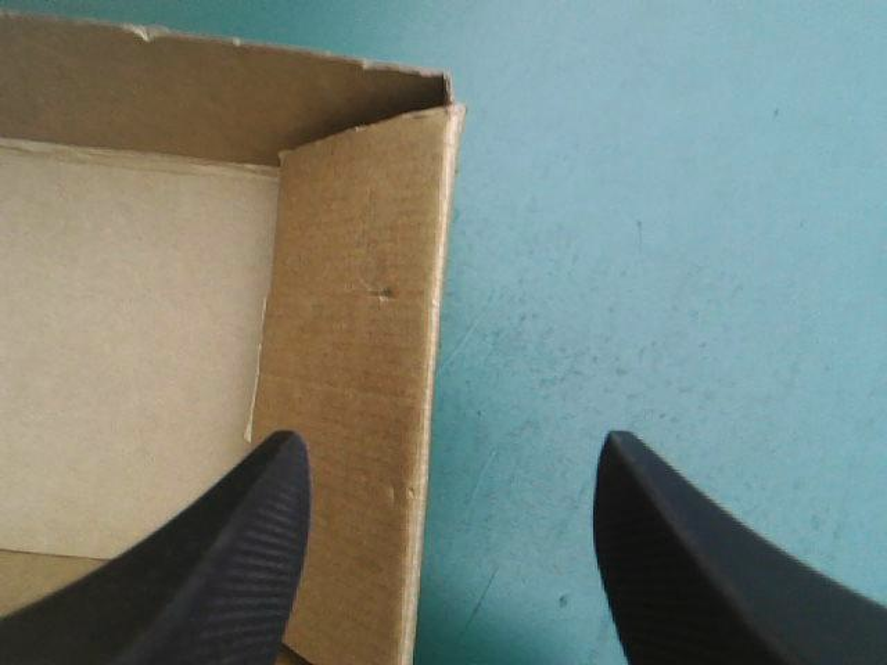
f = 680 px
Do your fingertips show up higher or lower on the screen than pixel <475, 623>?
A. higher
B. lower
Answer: A
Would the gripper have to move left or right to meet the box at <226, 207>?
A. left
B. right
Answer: A
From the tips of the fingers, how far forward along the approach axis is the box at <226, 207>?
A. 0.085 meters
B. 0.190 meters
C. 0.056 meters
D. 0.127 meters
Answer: B
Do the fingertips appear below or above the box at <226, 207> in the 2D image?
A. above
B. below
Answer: B
